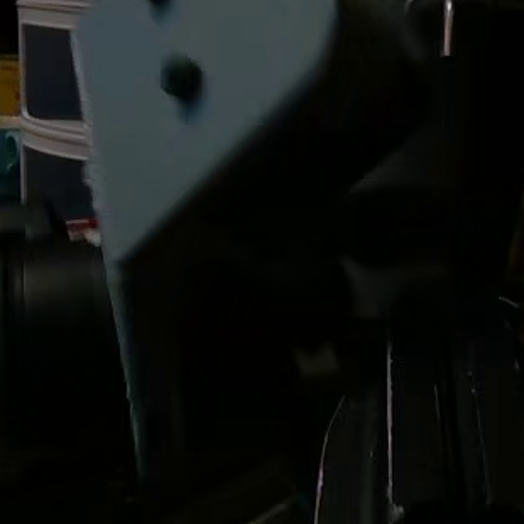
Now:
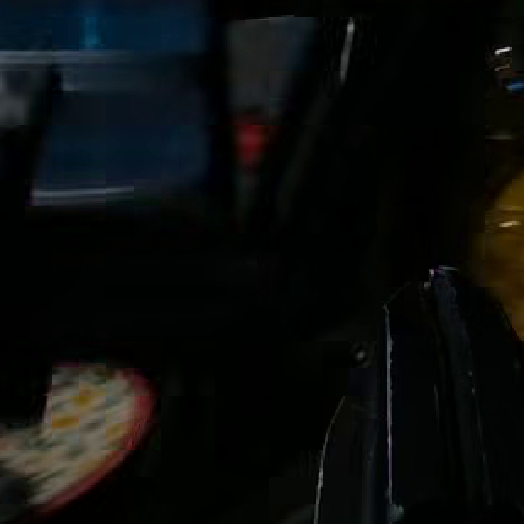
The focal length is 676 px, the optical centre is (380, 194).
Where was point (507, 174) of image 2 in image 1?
out of view
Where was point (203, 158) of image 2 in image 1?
hidden
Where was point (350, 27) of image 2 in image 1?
[447, 6]
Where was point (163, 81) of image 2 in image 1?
hidden
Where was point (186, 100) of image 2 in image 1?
hidden
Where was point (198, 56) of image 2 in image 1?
hidden
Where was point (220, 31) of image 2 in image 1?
out of view
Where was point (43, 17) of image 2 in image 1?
out of view
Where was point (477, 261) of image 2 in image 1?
out of view
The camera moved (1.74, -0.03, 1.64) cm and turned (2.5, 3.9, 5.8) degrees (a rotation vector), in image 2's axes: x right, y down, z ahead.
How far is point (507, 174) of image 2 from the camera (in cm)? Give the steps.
Match in image 1: out of view, so can't triangulate
Estimated depth ~ 43.7 cm
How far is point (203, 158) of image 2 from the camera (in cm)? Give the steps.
Match in image 1: hidden, so can't triangulate
Estimated depth ~ 60.7 cm
